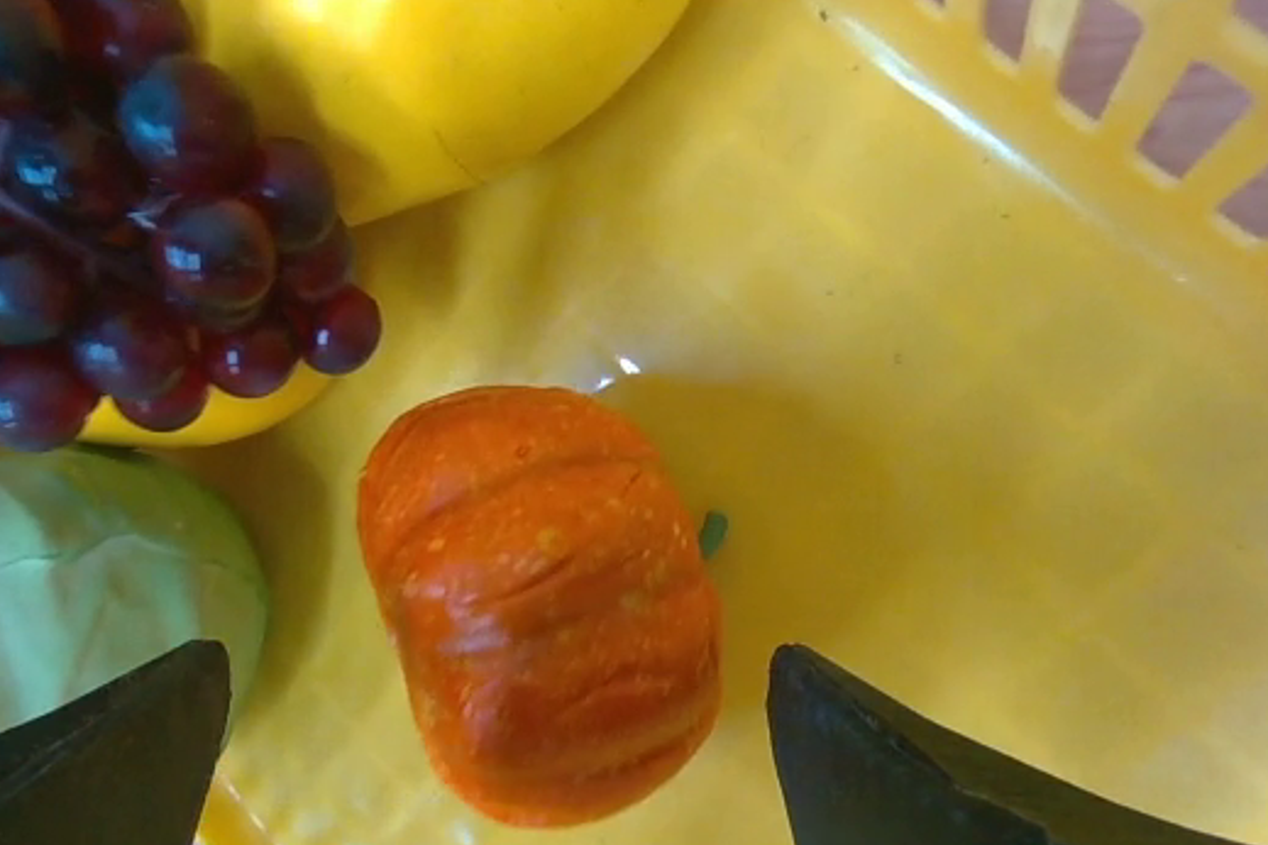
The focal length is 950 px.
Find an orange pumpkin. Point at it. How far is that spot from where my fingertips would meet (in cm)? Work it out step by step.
Where the fingertips would meet: at (494, 668), depth ≈ 14.9 cm
Orange pumpkin: at (550, 609), depth ≈ 14.0 cm
Forward = object depth − fingertip depth = 14.0 − 14.9 = -0.9 cm
Right of the fingertips ≈ 0.9 cm
Down from the fingertips ≈ -1.0 cm
Distance = √(forward² + right² + down²) = √((-0.9)² + 0.9² + (-1.0)²) = 1.6 cm
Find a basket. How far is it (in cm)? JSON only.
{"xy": [941, 255], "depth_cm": 16.7}
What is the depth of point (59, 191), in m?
0.142
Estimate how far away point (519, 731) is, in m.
0.144
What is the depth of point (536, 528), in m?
0.141
